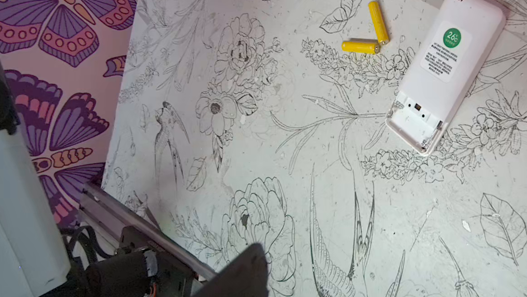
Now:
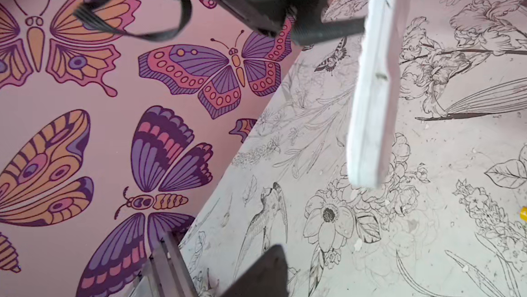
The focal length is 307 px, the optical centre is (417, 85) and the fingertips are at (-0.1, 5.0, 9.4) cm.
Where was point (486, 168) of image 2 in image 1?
[320, 22]
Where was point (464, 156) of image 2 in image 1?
[304, 19]
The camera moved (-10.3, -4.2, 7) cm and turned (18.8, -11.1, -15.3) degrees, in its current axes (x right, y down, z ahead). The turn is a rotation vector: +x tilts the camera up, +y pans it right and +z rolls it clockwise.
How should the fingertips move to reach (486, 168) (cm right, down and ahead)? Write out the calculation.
Match in image 1: (320, 22)
Lens distortion: small
With the camera's turn undone = (320, 22) rotated by (-18.8, 11.1, 15.3) degrees = (389, 109)
Parallax in x = 389 − 486 = -97 px
Pixels from centre = 389 − 417 = -28 px
Depth = (focal length × move right − pixels from centre × move ahead) / parallax = (307 × (-10.3) − (-28) × 7) / (-97) = (-3162.1 − (-196)) / (-97) = -2966.1 / (-97) = 30.6 cm
Right of the camera ≈ 6.9 cm
Down from the camera ≈ 7.7 cm
Offset = (right, down, depth) − fingertips = (6.9, 7.7, 30.6) − (-0.1, 5.0, 9.4) = (7.0, 2.7, 21.2) cm
Between the fingers? no
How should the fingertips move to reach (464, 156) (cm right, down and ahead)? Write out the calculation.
Match in image 1: (304, 19)
Lens distortion: small
With the camera's turn undone = (304, 19) rotated by (-18.8, 11.1, 15.3) degrees = (376, 103)
Parallax in x = 376 − 464 = -88 px
Pixels from centre = 376 − 417 = -41 px
Depth = (focal length × move right − pixels from centre × move ahead) / parallax = (307 × (-10.3) − (-41) × 7) / (-88) = (-3162.1 − (-287)) / (-88) = -2875.1 / (-88) = 32.7 cm
Right of the camera ≈ 5.0 cm
Down from the camera ≈ 7.0 cm
Offset = (right, down, depth) − fingertips = (5.0, 7.0, 32.7) − (-0.1, 5.0, 9.4) = (5.1, 2.0, 23.3) cm
Between the fingers? no
